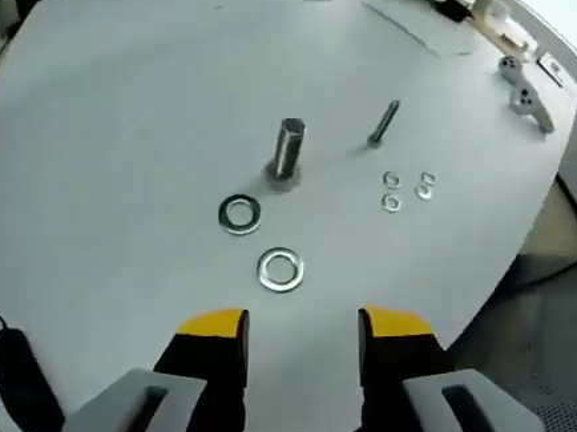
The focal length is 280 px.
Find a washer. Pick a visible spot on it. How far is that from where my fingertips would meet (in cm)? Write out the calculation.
Where the fingertips would meet: pixel (294, 295), depth ≈ 12.4 cm
Washer: pixel (279, 287), depth ≈ 20.5 cm
Ahead = object depth − fingertip depth = 20.5 − 12.4 = 8.1 cm
Right of the fingertips ≈ -1.2 cm
Down from the fingertips ≈ 2.6 cm
Distance = √(ahead² + right² + down²) = √(8.1² + (-1.2)² + 2.6²) = 8.6 cm
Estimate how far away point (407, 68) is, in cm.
41.0
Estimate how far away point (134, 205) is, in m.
0.217
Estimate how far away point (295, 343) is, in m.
0.185
